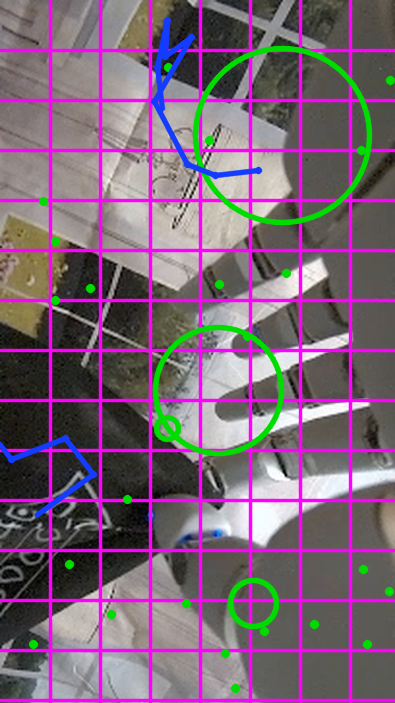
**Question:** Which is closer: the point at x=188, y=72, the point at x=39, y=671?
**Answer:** the point at x=188, y=72

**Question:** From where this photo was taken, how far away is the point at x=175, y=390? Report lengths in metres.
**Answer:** about 0.512 metres

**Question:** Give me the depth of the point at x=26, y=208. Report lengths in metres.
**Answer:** about 0.532 metres

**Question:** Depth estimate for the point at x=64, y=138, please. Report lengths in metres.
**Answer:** about 0.522 metres

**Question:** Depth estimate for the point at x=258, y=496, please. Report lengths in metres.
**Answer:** about 0.509 metres

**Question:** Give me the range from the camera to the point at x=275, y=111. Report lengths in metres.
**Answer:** about 0.498 metres

